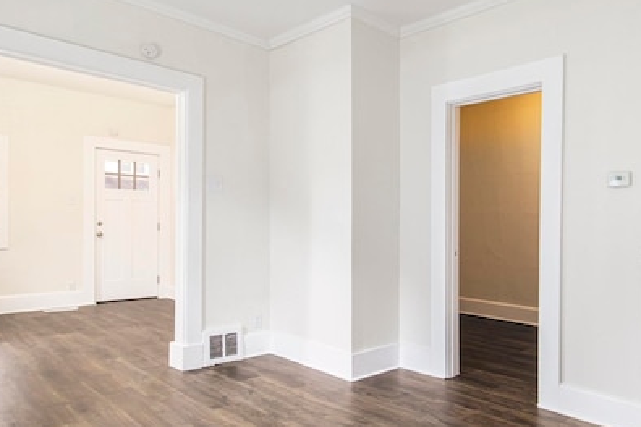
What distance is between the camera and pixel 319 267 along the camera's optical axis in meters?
4.00

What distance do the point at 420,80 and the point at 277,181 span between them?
148cm

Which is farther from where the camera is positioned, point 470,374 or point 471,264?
point 471,264

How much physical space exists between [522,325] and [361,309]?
2525 millimetres

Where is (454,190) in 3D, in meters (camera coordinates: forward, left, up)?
(3.72, -1.02, 0.17)

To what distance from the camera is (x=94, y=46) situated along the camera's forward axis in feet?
12.3

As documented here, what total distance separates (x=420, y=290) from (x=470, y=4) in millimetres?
2116

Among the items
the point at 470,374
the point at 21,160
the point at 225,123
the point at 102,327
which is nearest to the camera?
the point at 470,374

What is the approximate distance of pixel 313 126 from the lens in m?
4.11

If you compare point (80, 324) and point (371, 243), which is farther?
point (80, 324)

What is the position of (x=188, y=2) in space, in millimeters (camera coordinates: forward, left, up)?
(3939, 923, 1518)

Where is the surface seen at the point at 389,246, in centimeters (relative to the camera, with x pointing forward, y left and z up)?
(396, -56, -27)

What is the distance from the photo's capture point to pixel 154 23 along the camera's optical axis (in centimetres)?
404

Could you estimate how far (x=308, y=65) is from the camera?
4181mm

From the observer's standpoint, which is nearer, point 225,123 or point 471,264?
point 225,123

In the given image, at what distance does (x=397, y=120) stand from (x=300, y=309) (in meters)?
1.74

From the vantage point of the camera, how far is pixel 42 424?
3027 millimetres

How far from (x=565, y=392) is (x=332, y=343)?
5.64 feet

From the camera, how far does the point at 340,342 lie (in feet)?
12.4

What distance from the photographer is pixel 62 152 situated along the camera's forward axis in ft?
23.5

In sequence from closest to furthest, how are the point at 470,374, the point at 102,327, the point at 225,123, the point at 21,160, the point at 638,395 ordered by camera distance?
the point at 638,395 < the point at 470,374 < the point at 225,123 < the point at 102,327 < the point at 21,160

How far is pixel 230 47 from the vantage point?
4.40m

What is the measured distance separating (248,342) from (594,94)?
324 cm
